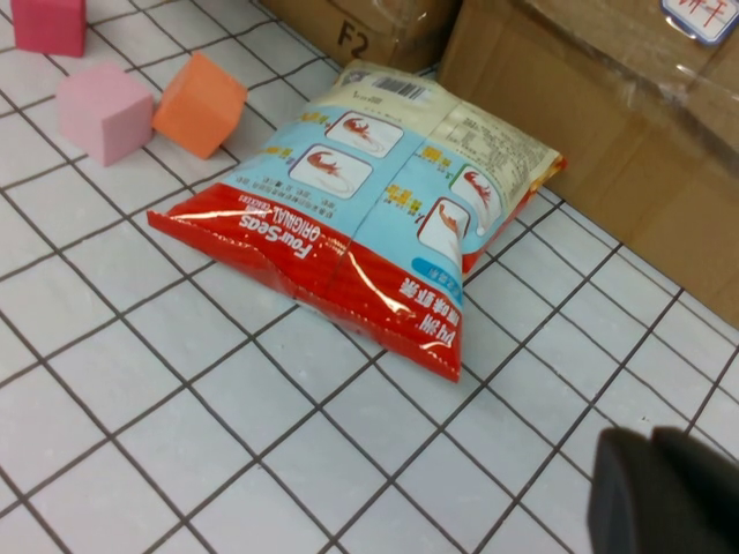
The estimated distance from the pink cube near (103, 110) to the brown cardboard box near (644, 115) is 30 centimeters.
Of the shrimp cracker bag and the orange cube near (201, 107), the shrimp cracker bag is taller.
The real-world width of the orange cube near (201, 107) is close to 4 centimeters.
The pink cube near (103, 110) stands 3 centimeters high.
